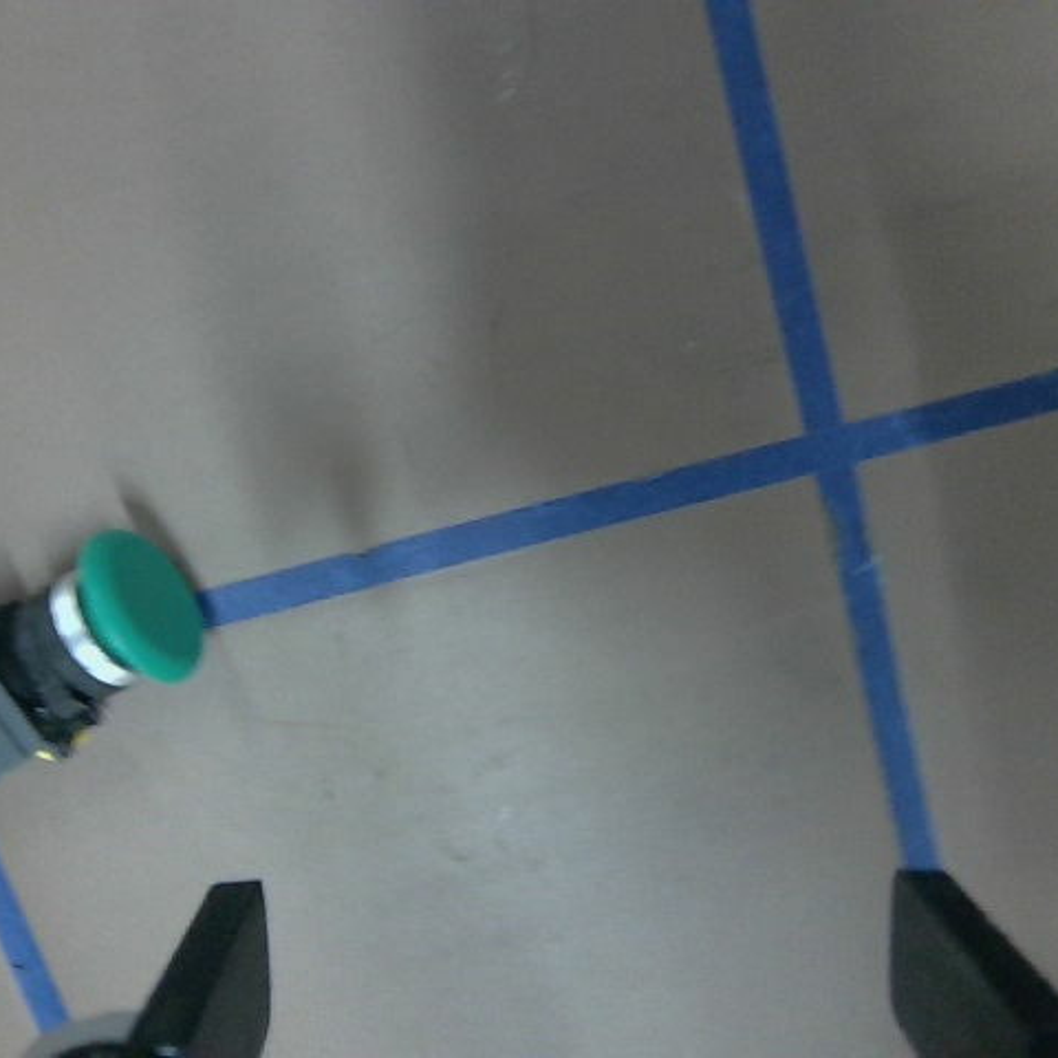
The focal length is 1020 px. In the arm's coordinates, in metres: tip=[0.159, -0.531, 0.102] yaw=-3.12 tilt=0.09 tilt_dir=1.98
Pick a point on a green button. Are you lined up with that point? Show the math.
Green button: pixel (139, 607)
Where the gripper would land: (527, 676)
Error right in the image ≈ -0.095 m
Error up in the image ≈ 0.024 m
Image right, in the arm's axes = (cos(yaw), sin(yaw)) = (cos(-3.12), sin(-3.12)) = (-1.000, -0.022)
Image up, in the arm's axes = (-sin(yaw), cos(yaw)) = (0.022, -1.000)
Move = error right · image right + error up · image up = -0.095 · (-1.000, -0.022) + 0.024 · (0.022, -1.000) = (0.096, -0.022) m
Goal = tip + move = (0.159, -0.531) + (0.096, -0.022) = (0.255, -0.553) m
Distance to move = √(0.096² + (-0.022)²) = 0.098 m
Lined up (within 0.02 m)? 0.098 ≥ 0.02, so no
